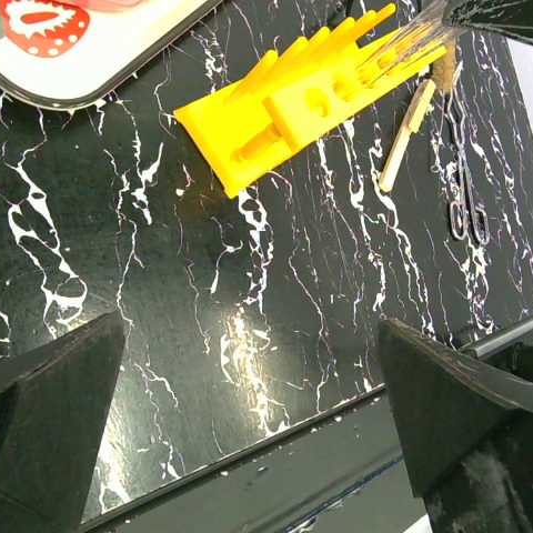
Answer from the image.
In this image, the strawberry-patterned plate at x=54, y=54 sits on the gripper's left.
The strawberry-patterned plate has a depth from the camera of 285 mm.
